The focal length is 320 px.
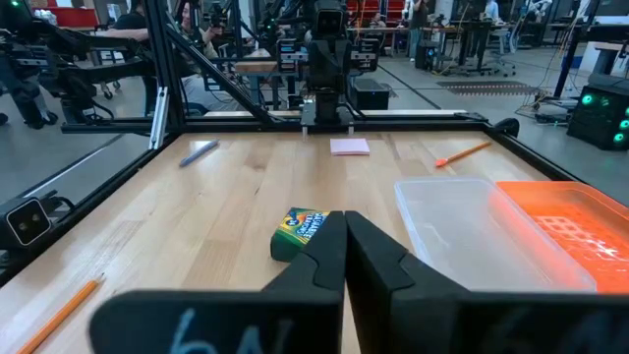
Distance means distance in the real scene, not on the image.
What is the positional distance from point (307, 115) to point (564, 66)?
3831 mm

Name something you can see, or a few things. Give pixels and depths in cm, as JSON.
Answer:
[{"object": "crayon box", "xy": [298, 231], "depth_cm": 35.6}]

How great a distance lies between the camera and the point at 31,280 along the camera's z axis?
0.33 metres

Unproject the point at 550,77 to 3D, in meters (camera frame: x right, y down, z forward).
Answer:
(2.811, -1.170, 3.712)

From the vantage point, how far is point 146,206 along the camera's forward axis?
18.33 inches

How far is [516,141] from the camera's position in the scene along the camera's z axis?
0.64 metres

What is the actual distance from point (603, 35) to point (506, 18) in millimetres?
2262

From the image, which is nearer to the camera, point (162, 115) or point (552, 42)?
point (162, 115)

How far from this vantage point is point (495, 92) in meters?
3.89

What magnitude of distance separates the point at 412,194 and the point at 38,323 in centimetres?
45.5

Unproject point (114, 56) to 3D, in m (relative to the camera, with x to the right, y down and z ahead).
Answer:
(-0.501, -0.306, 0.804)

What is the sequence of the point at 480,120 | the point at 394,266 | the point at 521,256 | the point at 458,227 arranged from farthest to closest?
the point at 480,120 → the point at 458,227 → the point at 521,256 → the point at 394,266

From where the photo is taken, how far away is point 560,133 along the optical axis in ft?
9.71

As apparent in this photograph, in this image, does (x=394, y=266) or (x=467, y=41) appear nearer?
(x=394, y=266)

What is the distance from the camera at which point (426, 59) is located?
16.434 feet

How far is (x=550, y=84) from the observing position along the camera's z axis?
367.8 cm

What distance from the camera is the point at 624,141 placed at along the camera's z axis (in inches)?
101.82

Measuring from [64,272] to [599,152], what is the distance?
3.41 metres
